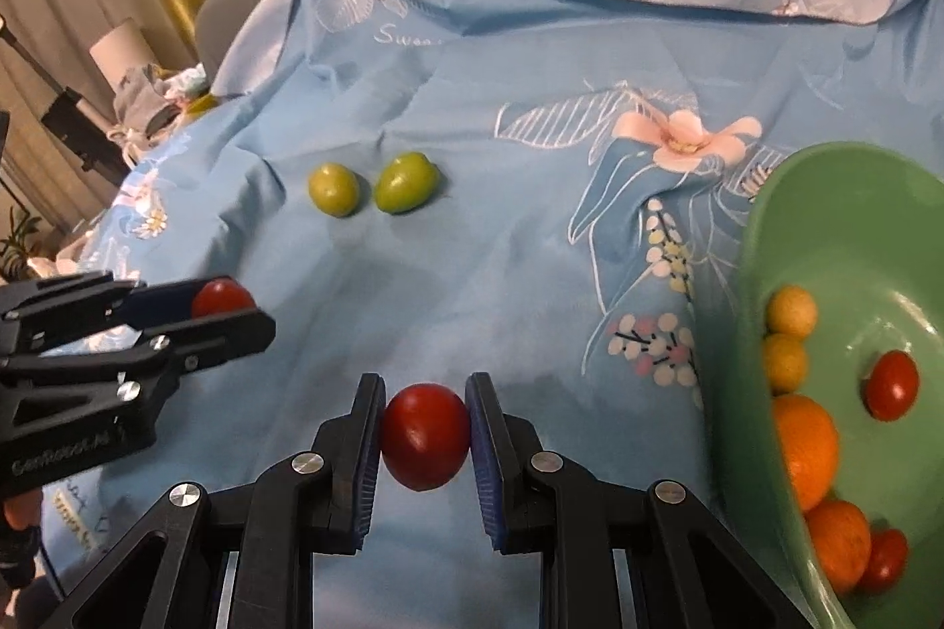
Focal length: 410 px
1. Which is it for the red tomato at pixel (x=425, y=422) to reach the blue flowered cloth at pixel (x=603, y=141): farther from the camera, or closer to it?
farther
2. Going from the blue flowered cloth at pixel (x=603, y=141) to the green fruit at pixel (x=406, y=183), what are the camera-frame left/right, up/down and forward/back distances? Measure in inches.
4.7 inches left; 1.0 inches down; 1.0 inches forward
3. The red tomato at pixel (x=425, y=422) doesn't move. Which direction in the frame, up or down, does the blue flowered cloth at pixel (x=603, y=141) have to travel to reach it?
down
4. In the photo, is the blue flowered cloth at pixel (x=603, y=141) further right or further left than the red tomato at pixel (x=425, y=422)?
right
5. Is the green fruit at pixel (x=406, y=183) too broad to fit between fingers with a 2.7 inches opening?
no
